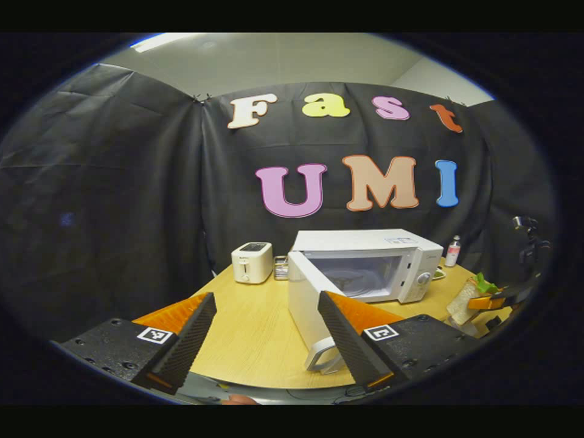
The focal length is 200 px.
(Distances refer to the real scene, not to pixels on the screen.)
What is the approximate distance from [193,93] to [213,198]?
2.510 feet

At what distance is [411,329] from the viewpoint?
0.219 feet

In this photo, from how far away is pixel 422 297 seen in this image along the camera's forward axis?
42.7 centimetres

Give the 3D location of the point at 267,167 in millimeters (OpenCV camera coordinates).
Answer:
(-109, -271, 865)

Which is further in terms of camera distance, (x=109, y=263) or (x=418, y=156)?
(x=418, y=156)

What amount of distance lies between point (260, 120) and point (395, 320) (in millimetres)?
975

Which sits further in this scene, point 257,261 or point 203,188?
point 203,188

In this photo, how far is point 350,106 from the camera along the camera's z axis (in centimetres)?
76.4

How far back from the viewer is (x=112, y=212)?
1.525ft

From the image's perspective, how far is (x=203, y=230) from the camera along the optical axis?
0.938 meters

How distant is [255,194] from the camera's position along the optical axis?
88.9 centimetres

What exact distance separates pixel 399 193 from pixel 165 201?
1047 mm

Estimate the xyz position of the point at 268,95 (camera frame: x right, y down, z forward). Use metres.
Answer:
(-0.092, -0.705, 0.790)

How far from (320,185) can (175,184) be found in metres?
0.654

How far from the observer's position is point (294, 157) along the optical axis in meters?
0.846

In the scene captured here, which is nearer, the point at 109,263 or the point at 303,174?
the point at 109,263

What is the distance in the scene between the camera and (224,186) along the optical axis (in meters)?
0.897

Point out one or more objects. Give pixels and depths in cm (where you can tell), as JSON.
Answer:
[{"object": "food", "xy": [469, 298]}, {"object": "white toaster", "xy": [252, 263], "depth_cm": 66.6}, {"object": "round wooden table", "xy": [248, 335]}, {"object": "white microwave", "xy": [411, 258], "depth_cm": 43.2}]
